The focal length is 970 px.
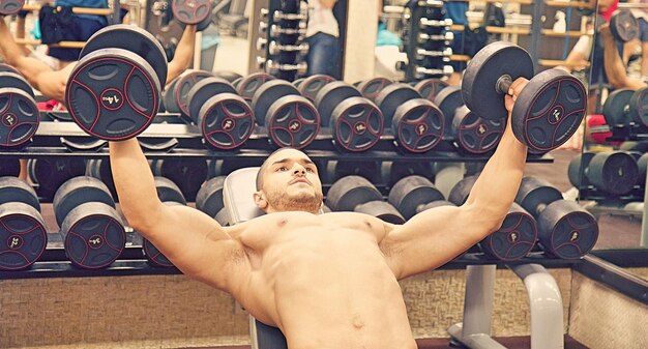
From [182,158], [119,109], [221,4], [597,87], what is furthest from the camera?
[221,4]

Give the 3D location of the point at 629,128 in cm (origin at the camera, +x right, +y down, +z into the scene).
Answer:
(144, -21, 454)

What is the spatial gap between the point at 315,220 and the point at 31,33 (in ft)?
9.34

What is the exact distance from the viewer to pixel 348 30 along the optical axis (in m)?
5.45

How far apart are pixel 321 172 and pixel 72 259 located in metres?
1.37

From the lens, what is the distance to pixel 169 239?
2537mm

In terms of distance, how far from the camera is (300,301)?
8.38 feet

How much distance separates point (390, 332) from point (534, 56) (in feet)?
7.91

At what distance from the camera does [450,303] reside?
170 inches

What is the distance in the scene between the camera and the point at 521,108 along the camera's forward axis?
2471 millimetres

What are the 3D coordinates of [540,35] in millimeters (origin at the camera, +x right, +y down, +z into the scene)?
(1047, -670, 4664)

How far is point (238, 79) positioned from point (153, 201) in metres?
2.77

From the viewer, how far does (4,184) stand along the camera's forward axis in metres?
3.46

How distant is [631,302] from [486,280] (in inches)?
23.1

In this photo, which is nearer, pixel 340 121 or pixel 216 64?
pixel 340 121

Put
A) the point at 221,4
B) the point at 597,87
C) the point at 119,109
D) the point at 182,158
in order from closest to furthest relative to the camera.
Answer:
the point at 119,109, the point at 182,158, the point at 597,87, the point at 221,4

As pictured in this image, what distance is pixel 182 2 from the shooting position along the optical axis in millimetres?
4270

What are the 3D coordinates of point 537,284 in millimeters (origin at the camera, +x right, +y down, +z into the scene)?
(814, 418, 3676)

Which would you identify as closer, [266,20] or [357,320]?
[357,320]

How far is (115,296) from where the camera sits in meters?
3.86

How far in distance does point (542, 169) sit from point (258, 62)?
1671 mm

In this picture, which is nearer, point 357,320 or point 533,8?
point 357,320

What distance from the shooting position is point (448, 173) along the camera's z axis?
4.65 meters
